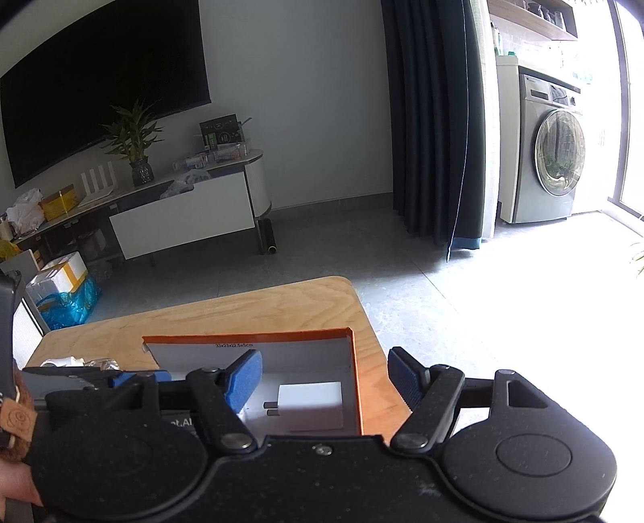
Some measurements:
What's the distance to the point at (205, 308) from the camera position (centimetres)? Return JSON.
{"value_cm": 39.7}
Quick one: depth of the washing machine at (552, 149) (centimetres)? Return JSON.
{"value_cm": 111.5}
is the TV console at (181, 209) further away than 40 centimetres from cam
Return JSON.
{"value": true}
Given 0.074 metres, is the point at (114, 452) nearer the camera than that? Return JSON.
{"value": true}
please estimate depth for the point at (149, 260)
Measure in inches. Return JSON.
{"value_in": 56.4}
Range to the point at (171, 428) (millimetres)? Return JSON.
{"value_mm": 56}
